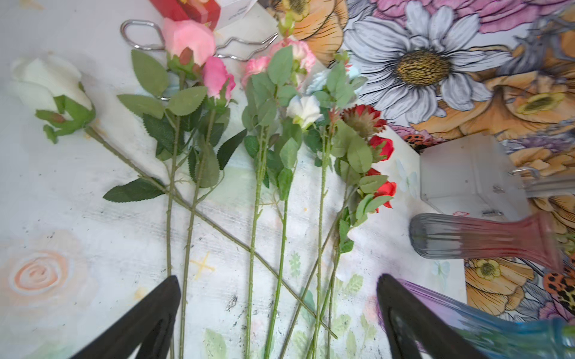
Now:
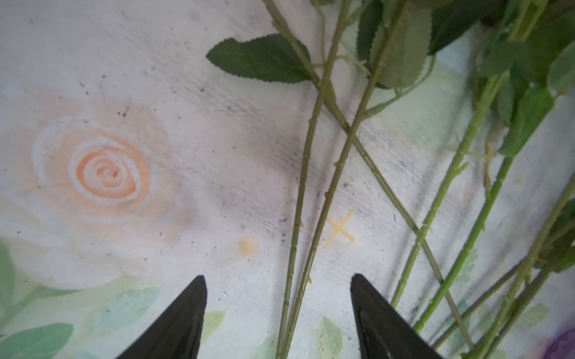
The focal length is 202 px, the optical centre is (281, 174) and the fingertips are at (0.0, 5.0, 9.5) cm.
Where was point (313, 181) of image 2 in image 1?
[179, 242]
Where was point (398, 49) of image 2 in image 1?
[206, 171]
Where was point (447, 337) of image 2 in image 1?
[298, 315]
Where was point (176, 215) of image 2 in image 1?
[87, 287]
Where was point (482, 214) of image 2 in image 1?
[283, 232]
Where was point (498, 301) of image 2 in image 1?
[325, 281]
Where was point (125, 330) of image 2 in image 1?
out of view
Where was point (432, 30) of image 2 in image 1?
[218, 161]
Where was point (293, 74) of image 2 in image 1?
[154, 193]
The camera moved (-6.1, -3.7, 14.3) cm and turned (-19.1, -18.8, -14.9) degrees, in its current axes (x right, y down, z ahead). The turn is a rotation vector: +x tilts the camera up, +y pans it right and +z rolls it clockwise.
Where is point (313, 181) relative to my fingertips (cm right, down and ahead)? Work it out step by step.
Same point in image 1: (179, 242)
Lens distortion: small
With the camera's turn undone = (179, 242) rotated by (19.1, 18.8, 14.9) degrees = (251, 153)
Disparity in x = 251 - 313 = -62 px
Pixels from centre = 251 - 281 = -30 px
Depth = (focal length × move right - pixels from centre × move ahead) / disparity = (202 × (-6.1) - (-30) × 14.3) / (-62) = (-1232.2 - (-429)) / (-62) = -803.2 / (-62) = 13.0 cm
Right of the camera = (x - centre x) × depth / focal length = (313 - 281) × 13.0 / 202 = 2.1 cm
Down from the camera = (y - centre y) × depth / focal length = (181 - 174) × 13.0 / 202 = 0.5 cm
From the fingertips = (right, down, depth) - fingertips = (2.1, 0.5, 13.0) - (0.0, 5.0, 9.5) = (2.1, -4.5, 3.5) cm
Would closing now pinch that exact spot? no
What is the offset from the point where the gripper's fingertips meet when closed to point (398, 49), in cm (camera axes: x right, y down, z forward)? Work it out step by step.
Same point in image 1: (206, 171)
Lens distortion: small
With the camera's turn undone = (206, 171) rotated by (19.1, 18.8, 14.9) degrees = (285, 92)
Disparity in x = 285 - 398 = -113 px
Pixels from centre = 285 - 281 = 4 px
Depth = (focal length × move right - pixels from centre × move ahead) / disparity = (202 × (-6.1) - 4 × 14.3) / (-113) = (-1232.2 - 57.2) / (-113) = -1289.4 / (-113) = 11.4 cm
Right of the camera ≈ 6.6 cm
Down from the camera ≈ -6.6 cm
From the fingertips = (right, down, depth) - fingertips = (6.6, -6.6, 11.4) - (0.0, 5.0, 9.5) = (6.6, -11.6, 1.9) cm
Would closing now pinch that exact spot? no
